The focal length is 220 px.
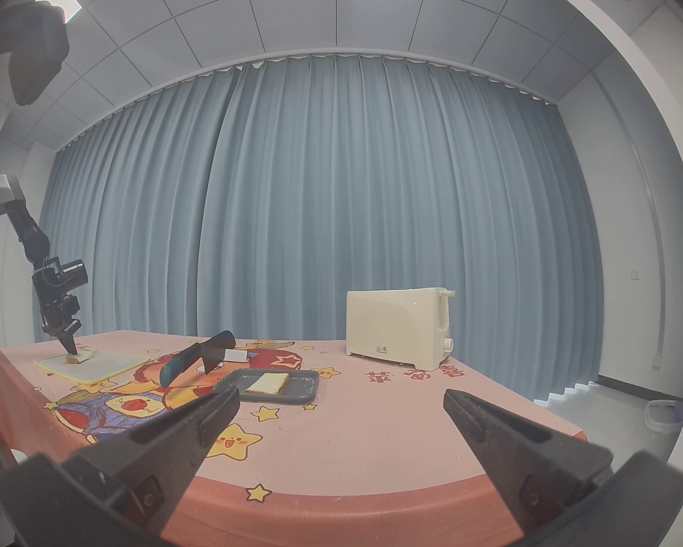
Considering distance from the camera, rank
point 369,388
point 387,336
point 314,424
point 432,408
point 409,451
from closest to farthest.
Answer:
point 409,451
point 314,424
point 432,408
point 369,388
point 387,336

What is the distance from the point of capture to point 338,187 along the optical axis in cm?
126.1

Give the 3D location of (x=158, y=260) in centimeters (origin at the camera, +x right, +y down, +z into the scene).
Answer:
(-123.8, -10.4, 121.5)

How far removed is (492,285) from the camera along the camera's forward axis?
3.994 feet

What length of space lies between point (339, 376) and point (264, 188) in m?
1.222

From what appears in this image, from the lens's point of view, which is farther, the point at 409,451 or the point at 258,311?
the point at 258,311

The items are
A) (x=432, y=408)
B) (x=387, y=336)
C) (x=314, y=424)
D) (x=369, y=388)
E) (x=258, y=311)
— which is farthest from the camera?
(x=258, y=311)

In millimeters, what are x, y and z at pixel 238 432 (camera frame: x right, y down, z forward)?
(-116, 176, 194)

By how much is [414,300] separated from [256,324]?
1044 mm

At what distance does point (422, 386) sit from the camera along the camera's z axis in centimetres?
31.6

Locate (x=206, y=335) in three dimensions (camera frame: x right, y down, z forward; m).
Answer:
(-0.806, 0.359, 1.143)

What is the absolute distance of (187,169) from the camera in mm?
1274

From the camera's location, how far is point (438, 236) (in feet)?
4.074

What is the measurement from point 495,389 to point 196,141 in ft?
6.646

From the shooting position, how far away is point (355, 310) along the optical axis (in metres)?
0.507

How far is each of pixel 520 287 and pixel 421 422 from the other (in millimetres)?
1487

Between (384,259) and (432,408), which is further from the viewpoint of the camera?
(384,259)

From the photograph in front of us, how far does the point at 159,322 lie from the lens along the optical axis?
1.177 m

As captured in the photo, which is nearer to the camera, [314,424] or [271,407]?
[314,424]

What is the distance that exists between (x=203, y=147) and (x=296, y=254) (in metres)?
1.079

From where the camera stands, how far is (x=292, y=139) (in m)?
1.302

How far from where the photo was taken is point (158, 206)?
1244mm

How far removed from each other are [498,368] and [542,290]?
25.28 inches
